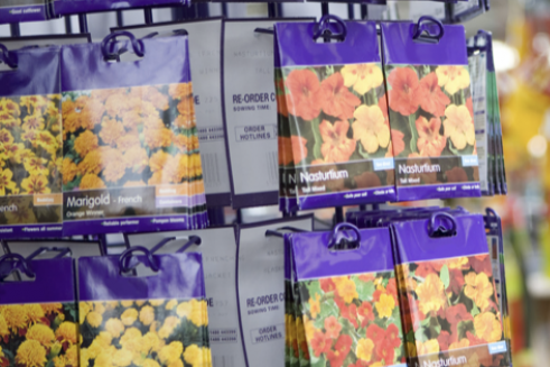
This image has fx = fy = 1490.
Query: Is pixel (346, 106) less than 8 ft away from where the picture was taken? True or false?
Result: true
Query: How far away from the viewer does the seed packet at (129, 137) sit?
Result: 3.8 ft
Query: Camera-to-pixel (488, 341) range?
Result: 4.1 ft
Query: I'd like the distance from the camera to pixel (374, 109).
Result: 4.0 ft
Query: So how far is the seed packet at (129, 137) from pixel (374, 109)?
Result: 0.6 ft
